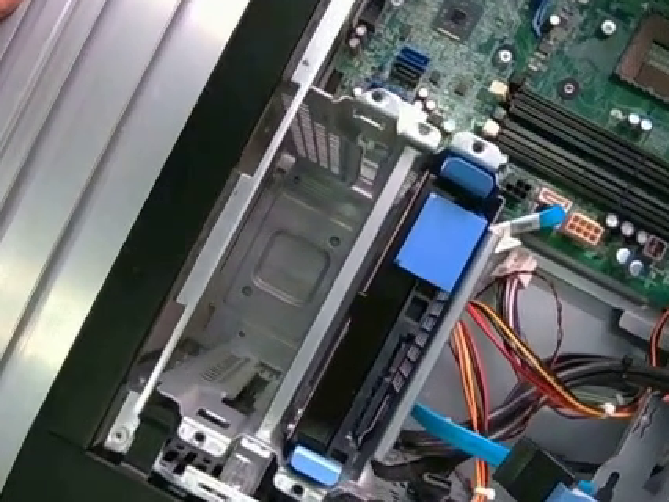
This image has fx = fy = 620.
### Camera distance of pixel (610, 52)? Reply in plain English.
That's 35 cm.

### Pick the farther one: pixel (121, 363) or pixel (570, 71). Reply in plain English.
I'd go with pixel (570, 71).

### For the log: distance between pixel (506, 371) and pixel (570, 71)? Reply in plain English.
Roughly 17 cm.

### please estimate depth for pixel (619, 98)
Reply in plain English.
35 cm from the camera.

